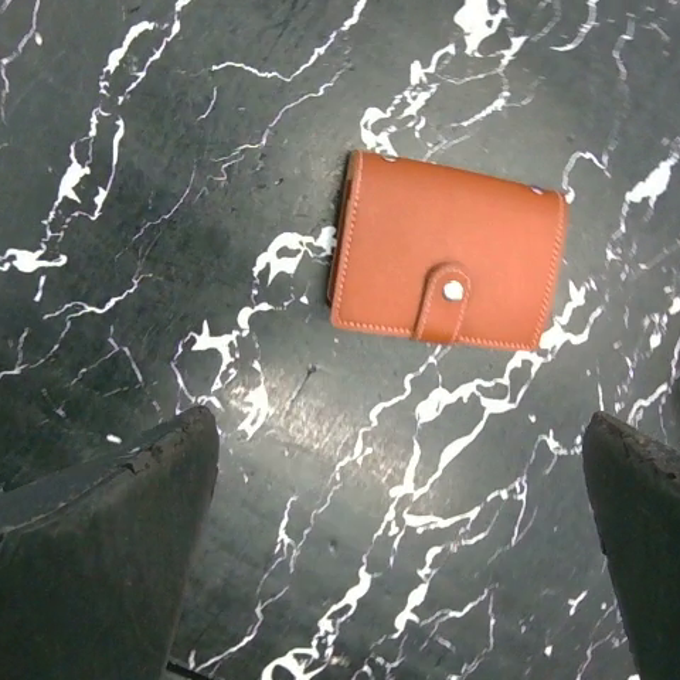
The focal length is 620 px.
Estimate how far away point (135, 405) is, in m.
0.281
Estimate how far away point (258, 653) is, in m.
0.324
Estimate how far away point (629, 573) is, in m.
0.118
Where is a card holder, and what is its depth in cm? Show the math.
Pixel: (446, 262)
Edges: (339, 238), (557, 272)
Span in the image = sqrt((557 - 339)**2 + (272 - 238)**2) = 221 px
True span ~ 10.5 cm
Depth = focal length * true span / span in the image = 620 * 10.5 / 221 = 29.5 cm
